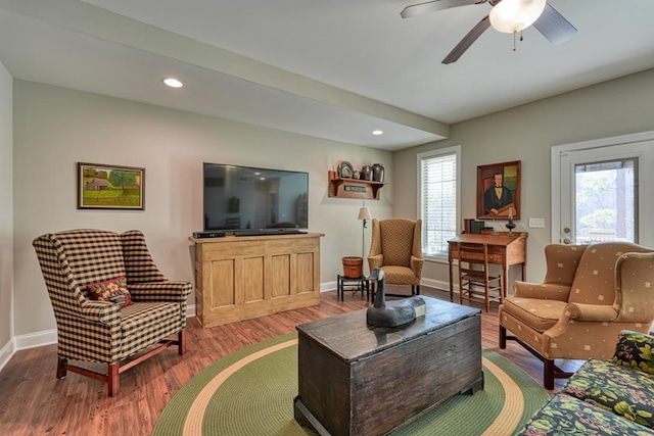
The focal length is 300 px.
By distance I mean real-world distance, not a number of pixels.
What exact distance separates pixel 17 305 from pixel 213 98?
8.46 ft

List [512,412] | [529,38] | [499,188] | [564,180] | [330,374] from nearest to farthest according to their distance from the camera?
[330,374] < [512,412] < [529,38] < [564,180] < [499,188]

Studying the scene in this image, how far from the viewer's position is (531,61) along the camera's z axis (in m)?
2.71

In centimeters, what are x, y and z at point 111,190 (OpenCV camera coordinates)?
(-217, -28, 298)

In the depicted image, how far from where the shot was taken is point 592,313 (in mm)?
1932

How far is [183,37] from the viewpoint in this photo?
2.29 meters

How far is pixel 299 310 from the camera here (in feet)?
12.2

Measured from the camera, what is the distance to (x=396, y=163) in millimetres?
5480

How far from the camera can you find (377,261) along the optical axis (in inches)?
163

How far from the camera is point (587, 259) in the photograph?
245 centimetres

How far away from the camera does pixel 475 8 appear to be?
2008 millimetres

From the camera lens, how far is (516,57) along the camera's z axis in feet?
8.64

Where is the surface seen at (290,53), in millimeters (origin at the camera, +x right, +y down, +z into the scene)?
(-313, -1419, 2549)

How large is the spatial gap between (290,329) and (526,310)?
2155 mm

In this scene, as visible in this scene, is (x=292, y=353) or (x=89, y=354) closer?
(x=89, y=354)

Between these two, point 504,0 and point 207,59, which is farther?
point 207,59

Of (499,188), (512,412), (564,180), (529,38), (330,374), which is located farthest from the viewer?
(499,188)

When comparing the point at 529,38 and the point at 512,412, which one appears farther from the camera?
the point at 529,38

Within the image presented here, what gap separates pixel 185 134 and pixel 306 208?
1780 mm

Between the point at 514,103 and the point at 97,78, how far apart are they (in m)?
4.51

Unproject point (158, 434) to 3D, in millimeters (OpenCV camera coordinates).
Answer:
(-913, 1176, 1604)

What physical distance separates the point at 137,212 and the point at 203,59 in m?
1.76

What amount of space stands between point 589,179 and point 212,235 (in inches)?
165
